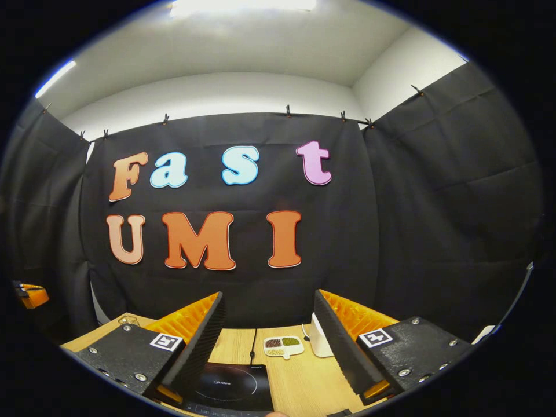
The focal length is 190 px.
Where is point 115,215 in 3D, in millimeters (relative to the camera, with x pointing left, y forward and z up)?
(852, 693, -37)

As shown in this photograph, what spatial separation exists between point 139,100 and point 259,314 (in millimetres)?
2670

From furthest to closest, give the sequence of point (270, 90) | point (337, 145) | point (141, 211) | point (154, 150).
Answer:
1. point (270, 90)
2. point (337, 145)
3. point (154, 150)
4. point (141, 211)

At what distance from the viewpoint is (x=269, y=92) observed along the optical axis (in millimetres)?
1758

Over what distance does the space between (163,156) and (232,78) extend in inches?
69.44

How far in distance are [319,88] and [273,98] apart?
74.3cm

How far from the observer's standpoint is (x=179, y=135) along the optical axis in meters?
0.875

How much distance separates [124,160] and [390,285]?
5.647 feet

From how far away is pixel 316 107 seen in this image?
71.58 inches

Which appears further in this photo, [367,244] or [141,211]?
[367,244]

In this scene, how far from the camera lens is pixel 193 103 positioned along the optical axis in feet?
5.010

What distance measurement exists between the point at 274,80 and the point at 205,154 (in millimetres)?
1849

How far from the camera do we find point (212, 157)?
2.825 feet

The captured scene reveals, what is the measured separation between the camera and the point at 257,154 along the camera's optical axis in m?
0.908

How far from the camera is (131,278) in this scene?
65.8 cm

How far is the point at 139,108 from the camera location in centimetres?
134.9

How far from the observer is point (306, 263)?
32.94 inches

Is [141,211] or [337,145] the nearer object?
[141,211]

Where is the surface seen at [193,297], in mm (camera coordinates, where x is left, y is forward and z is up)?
(399, 720, -485)

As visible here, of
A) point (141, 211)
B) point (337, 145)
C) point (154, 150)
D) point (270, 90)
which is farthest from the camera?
point (270, 90)

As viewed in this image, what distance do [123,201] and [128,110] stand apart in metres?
1.678

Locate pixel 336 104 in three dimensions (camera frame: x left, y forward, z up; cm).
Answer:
(-75.4, 188.6, 146.9)

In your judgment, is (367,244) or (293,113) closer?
(367,244)
